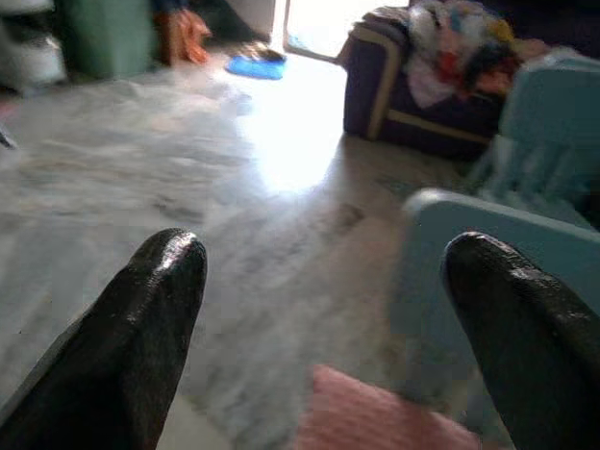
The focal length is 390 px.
Measure the straight-line distance from the pillow at (375,429) to the spot at (413,346). (Unit: meters) Answer in JSON.
Answer: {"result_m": 0.11}
How far is the pillow at (375,429) from me, looking through this camera, in meters? Answer in JSON.
Answer: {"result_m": 0.48}
Say whether the spot at (393,279) is located less than 1.1 m from the camera that shot this. Answer in JSON.
Answer: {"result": true}
Depth to the spot at (166,383), please. (Unit: meters) Answer in JSON.
Answer: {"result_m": 0.08}
Tell me how far into the scene the spot at (460,307) sits, measured from the camera. (Unit: meters) Answer in JSON.
Answer: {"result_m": 0.10}
